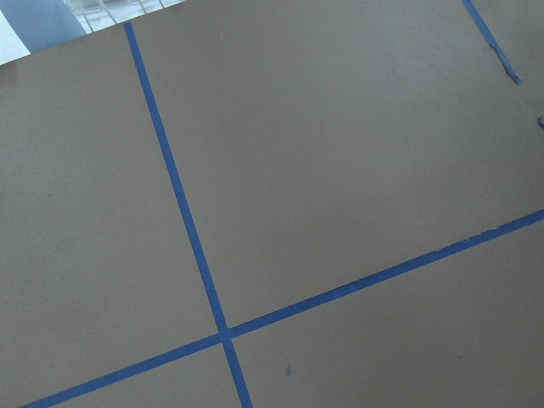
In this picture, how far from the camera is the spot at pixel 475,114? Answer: 444 mm
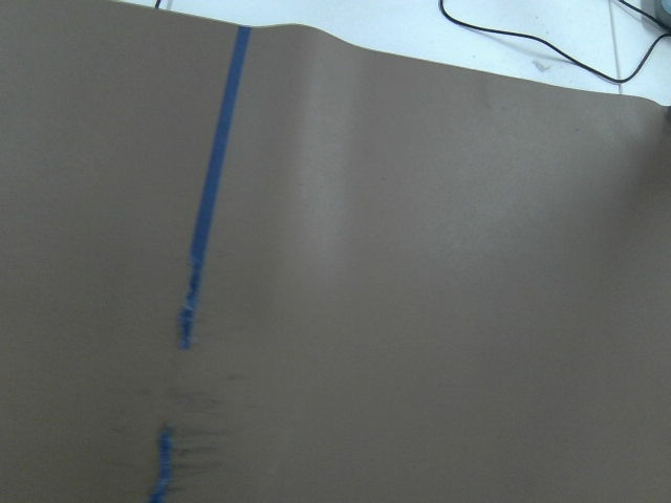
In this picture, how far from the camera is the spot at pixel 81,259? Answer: 312 mm
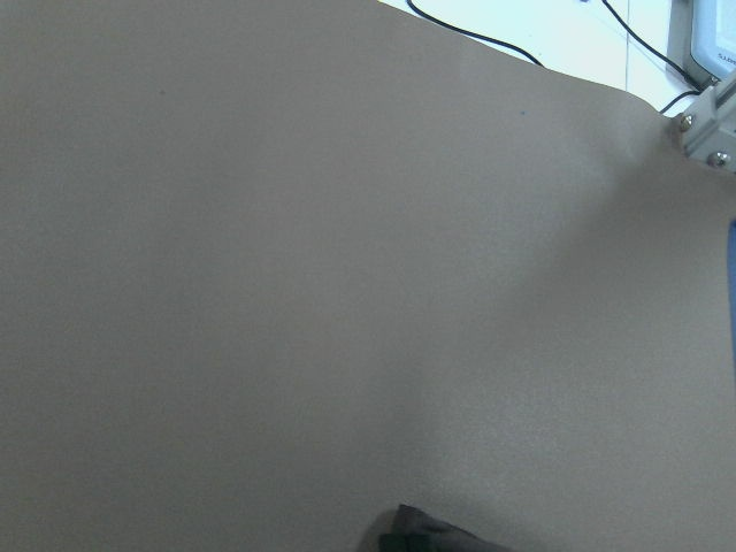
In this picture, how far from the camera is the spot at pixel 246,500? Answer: 164 mm
